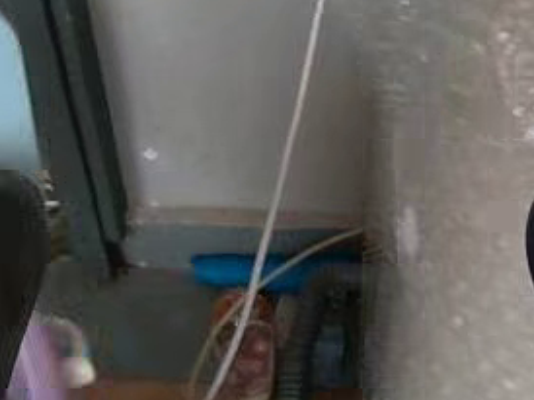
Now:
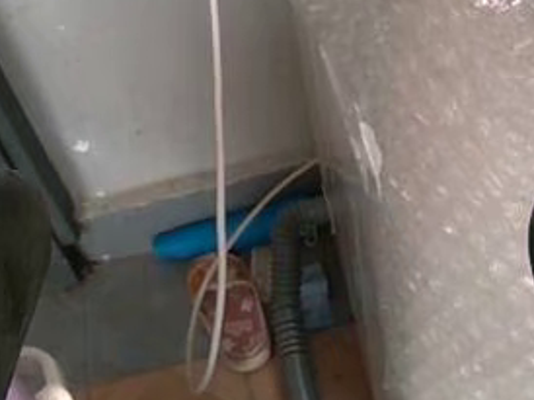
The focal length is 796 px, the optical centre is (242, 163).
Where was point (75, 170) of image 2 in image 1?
[137, 175]
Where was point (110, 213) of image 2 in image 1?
[158, 224]
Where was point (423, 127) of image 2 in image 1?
[458, 226]
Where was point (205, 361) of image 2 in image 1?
[207, 388]
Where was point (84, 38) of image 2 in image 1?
[182, 57]
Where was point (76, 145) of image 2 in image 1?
[145, 152]
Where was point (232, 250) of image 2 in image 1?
[262, 291]
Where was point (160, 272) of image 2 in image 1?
[191, 291]
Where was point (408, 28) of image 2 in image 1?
[465, 139]
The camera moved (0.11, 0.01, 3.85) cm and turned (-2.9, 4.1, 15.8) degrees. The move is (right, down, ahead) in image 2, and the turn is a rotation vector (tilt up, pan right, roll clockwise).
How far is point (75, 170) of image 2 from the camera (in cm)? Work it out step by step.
Same point in image 1: (137, 175)
Lens distortion: small
Corrected for the turn = (137, 175) rotated by (2.9, -4.1, -15.8) degrees = (81, 171)
Shift in x = 81 - 75 = 6 px, too small to triangulate
Depth ≈ 100.7 cm
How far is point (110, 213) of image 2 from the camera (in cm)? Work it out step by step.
Same point in image 1: (158, 224)
Lens distortion: small
Corrected for the turn = (158, 224) rotated by (2.9, -4.1, -15.8) degrees = (115, 213)
Shift in x = 115 - 110 = 5 px, too small to triangulate
Depth ≈ 102.4 cm
